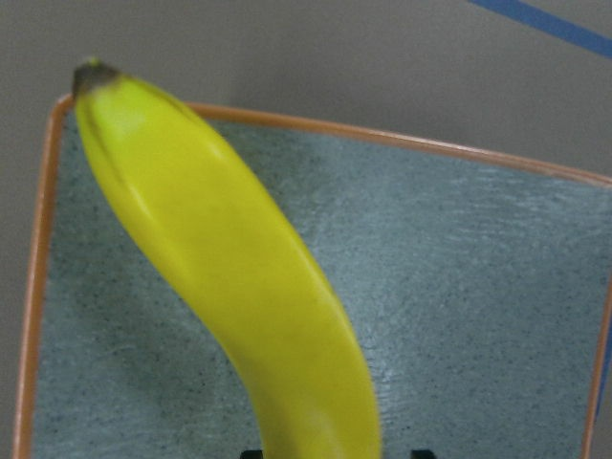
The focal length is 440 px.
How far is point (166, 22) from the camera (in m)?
0.19
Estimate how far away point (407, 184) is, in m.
0.16
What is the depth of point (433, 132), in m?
0.22
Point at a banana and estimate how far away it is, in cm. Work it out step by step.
Pixel: (189, 203)
Endpoints: (178, 293), (290, 224)
Size in pixels = sqrt((290 - 178)^2 + (293 - 224)^2) = 132 px
True size: about 3.7 cm
Distance = focal length * true size / size in pixels = 440 * 3.7 / 132 = 12.3 cm
